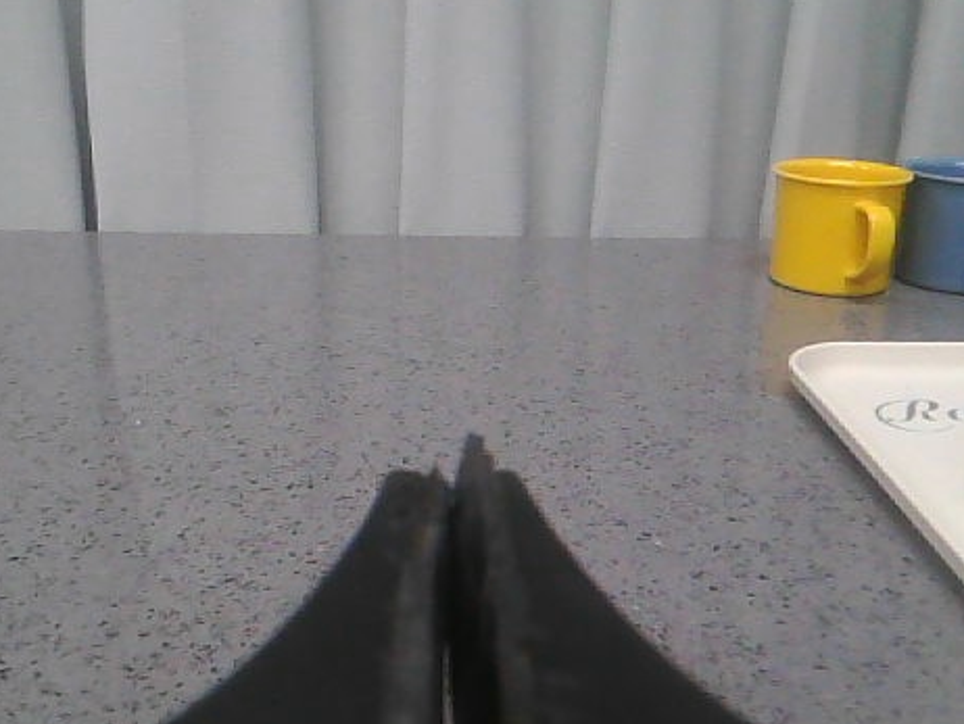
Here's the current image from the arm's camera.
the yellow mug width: 7.0cm
